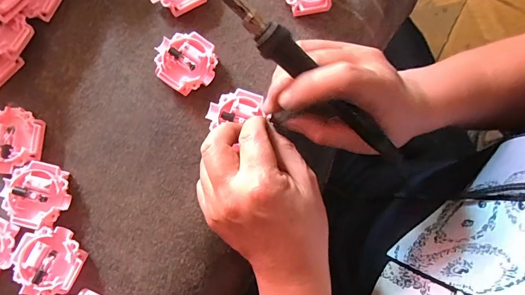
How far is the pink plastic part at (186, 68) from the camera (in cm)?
31.0
